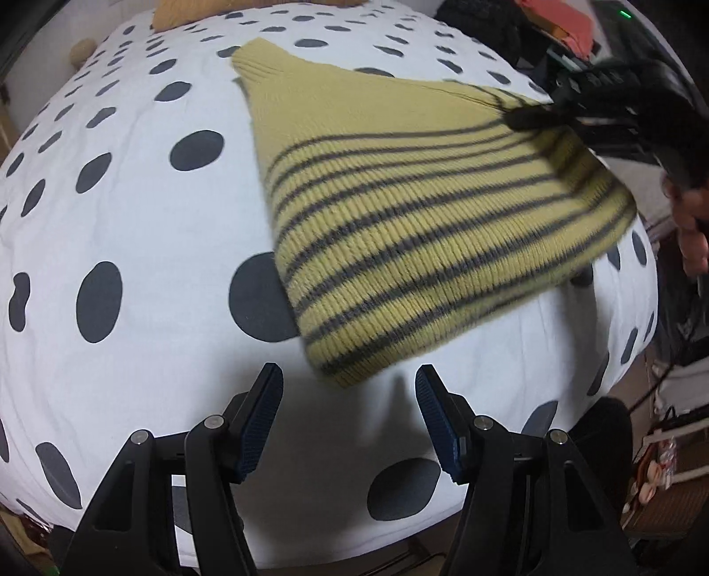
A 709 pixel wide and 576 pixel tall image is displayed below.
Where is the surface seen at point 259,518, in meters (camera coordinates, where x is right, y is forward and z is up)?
(-0.057, 0.121, -0.139)

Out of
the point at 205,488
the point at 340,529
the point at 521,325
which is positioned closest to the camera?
the point at 205,488

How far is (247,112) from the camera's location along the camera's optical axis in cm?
20.6

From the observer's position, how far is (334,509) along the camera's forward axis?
5.28 inches

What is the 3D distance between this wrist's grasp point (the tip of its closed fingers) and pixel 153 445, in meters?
0.095

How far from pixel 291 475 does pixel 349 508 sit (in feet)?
0.146

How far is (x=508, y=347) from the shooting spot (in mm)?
177

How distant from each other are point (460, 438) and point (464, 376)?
0.104 meters

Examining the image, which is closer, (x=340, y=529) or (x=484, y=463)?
(x=484, y=463)

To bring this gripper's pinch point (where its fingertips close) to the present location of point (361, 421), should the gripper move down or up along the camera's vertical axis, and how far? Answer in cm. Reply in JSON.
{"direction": "down", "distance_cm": 3.9}

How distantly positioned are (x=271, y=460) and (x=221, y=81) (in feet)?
1.241

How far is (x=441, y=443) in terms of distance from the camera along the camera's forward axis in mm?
78

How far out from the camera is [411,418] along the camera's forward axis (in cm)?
15.6

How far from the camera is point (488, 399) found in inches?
6.49

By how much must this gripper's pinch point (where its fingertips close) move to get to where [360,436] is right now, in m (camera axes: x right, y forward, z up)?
(0.006, 0.018, -0.049)

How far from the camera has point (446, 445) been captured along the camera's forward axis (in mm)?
73

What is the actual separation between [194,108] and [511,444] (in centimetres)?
34.8

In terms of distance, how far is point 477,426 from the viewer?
0.234 ft

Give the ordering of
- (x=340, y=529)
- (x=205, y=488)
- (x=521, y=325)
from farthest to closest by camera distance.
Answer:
1. (x=521, y=325)
2. (x=340, y=529)
3. (x=205, y=488)

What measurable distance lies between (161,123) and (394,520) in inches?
15.89

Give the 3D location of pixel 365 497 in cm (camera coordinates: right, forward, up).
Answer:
(0.9, 14.0, -12.9)

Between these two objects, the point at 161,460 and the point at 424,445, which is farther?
the point at 424,445

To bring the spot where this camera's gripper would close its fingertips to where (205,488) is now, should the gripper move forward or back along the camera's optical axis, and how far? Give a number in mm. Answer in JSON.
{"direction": "back", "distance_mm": 87}

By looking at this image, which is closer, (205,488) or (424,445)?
(205,488)

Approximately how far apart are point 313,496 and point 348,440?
4.5 cm

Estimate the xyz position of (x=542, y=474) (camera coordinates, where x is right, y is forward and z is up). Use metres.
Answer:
(0.055, 0.051, -0.051)

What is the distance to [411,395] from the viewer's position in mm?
159
